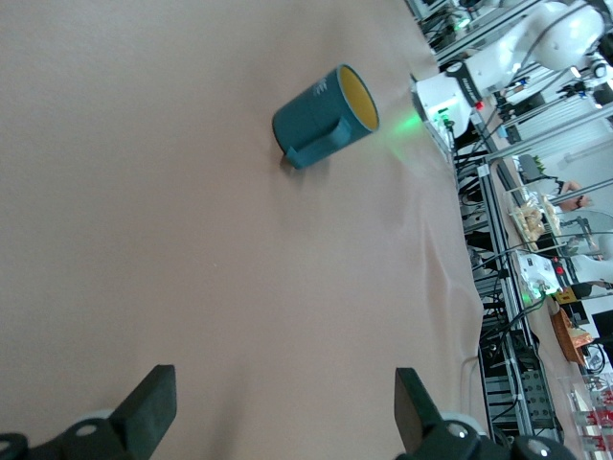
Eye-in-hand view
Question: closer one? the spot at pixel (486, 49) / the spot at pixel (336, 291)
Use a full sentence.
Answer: Between the spot at pixel (486, 49) and the spot at pixel (336, 291), the lens is nearest to the spot at pixel (336, 291).

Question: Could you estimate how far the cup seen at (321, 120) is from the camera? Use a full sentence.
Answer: By my estimate, the cup seen at (321, 120) is 0.381 m from the camera.

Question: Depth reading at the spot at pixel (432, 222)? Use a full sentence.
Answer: The z-distance from the camera to the spot at pixel (432, 222) is 0.771 m.

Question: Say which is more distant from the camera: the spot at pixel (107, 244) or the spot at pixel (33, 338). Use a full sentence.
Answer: Of the spot at pixel (107, 244) and the spot at pixel (33, 338), the one with the larger depth is the spot at pixel (107, 244).

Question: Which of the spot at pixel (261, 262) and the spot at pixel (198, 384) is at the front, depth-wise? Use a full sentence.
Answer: Looking at the spot at pixel (261, 262) and the spot at pixel (198, 384), what sits nearer the lens is the spot at pixel (198, 384).

